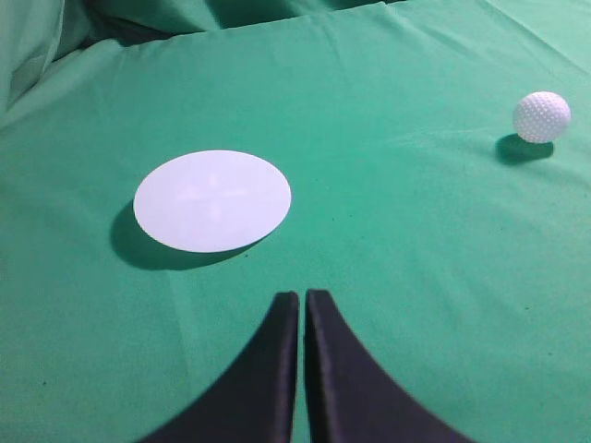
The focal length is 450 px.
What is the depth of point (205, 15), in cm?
66.0
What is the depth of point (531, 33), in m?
0.531
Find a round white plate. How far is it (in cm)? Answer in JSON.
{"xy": [210, 200], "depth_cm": 34.6}
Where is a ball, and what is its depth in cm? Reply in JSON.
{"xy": [542, 113], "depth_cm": 33.5}
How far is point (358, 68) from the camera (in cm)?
51.3
